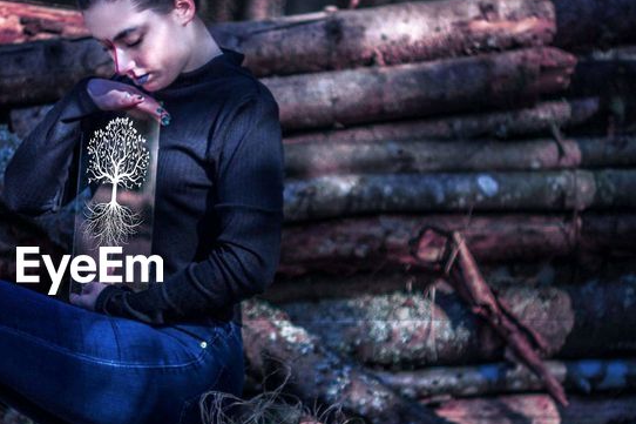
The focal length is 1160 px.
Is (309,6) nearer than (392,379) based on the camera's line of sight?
No

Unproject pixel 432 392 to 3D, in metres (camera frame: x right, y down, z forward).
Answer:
(0.61, 0.97, 6.27)

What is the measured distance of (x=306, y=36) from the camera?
650 centimetres

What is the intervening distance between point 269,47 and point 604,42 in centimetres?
203

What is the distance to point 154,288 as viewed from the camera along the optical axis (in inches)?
150

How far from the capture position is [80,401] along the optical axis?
12.1ft

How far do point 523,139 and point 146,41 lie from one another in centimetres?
352

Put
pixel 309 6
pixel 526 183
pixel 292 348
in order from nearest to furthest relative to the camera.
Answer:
pixel 292 348
pixel 526 183
pixel 309 6

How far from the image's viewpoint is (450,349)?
6333 mm

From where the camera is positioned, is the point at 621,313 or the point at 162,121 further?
the point at 621,313

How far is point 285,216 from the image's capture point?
6.05 metres

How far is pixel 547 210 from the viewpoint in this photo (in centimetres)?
663

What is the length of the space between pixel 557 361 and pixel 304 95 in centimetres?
204

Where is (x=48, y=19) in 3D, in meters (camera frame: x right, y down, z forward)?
(-1.49, -1.06, 6.35)

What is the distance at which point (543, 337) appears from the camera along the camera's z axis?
21.5ft

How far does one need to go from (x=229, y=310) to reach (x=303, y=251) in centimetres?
208

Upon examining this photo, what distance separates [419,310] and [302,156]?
1.04 m

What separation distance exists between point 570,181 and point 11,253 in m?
3.08

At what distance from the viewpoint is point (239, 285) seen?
3.77 metres

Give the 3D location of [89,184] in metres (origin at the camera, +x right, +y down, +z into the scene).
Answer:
(-0.79, -0.09, 3.97)

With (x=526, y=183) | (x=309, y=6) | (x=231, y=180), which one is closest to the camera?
(x=231, y=180)

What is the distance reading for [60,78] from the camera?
5878mm
